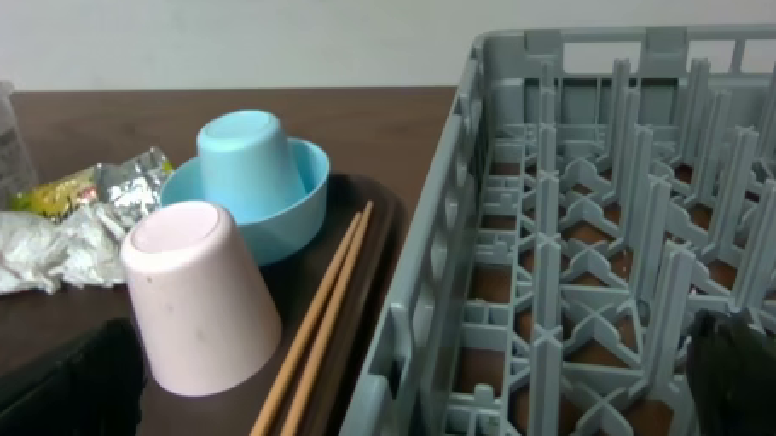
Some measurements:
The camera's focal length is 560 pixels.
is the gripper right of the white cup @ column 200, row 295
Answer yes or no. Yes.
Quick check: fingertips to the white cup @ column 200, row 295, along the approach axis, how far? 141mm or so.
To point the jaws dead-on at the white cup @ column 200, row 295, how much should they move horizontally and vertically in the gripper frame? Shift 98mm left and 97mm down.
